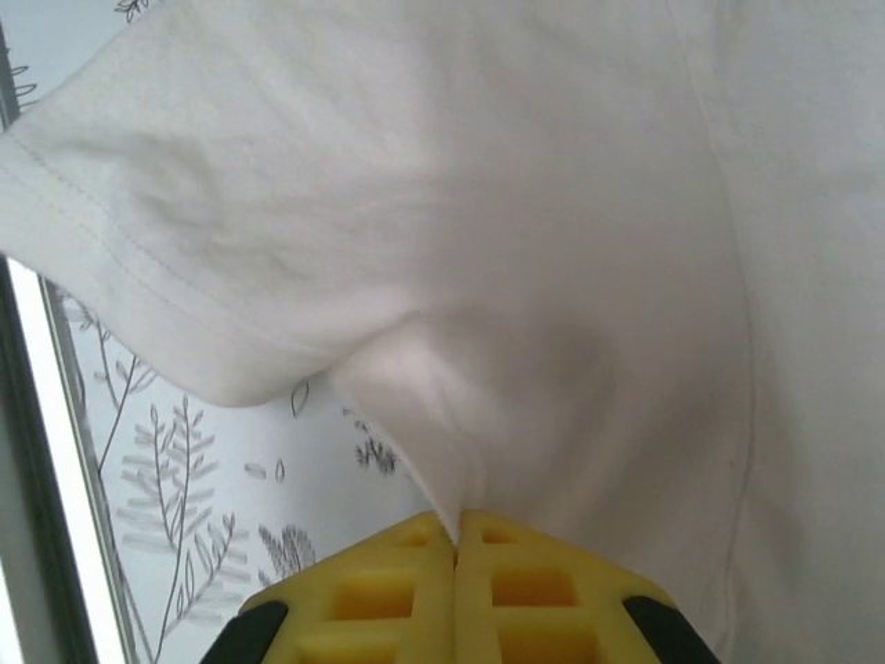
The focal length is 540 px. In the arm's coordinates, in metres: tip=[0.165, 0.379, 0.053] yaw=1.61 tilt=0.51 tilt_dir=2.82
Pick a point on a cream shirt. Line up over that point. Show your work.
Cream shirt: at (553, 249)
Where the gripper would land: (418, 482)
Gap right in the picture ≈ 0.035 m
Gap up in the picture ≈ 0.058 m
Picture right, in the arm's axes = (cos(yaw), sin(yaw)) = (cos(1.61), sin(1.61)) = (-0.039, 0.999)
Picture up, in the arm's axes = (-sin(yaw), cos(yaw)) = (-0.999, -0.039)
Move = gap right · picture right + gap up · picture up = 0.035 · (-0.039, 0.999) + 0.058 · (-0.999, -0.039) = (-0.059, 0.033) m
New position = tip + move = (0.165, 0.379) + (-0.059, 0.033) = (0.106, 0.412) m
Length of the move = √((-0.059)² + 0.033²) = 0.068 m
Lined up to begin with (within 0.02 m)? 0.068 ≥ 0.02, so no
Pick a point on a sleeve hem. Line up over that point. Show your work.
Sleeve hem: at (126, 277)
Where the gripper would land: (418, 482)
Gap right in the picture ≈ -0.064 m
Gap up in the picture ≈ 0.050 m
Picture right, in the arm's axes = (cos(yaw), sin(yaw)) = (cos(1.61), sin(1.61)) = (-0.039, 0.999)
Picture up, in the arm's axes = (-sin(yaw), cos(yaw)) = (-0.999, -0.039)
Move = gap right · picture right + gap up · picture up = -0.064 · (-0.039, 0.999) + 0.050 · (-0.999, -0.039) = (-0.047, -0.066) m
New position = tip + move = (0.165, 0.379) + (-0.047, -0.066) = (0.118, 0.313) m
Length of the move = √((-0.047)² + (-0.066)²) = 0.081 m
Lined up to begin with (within 0.02 m)? 0.081 ≥ 0.02, so no
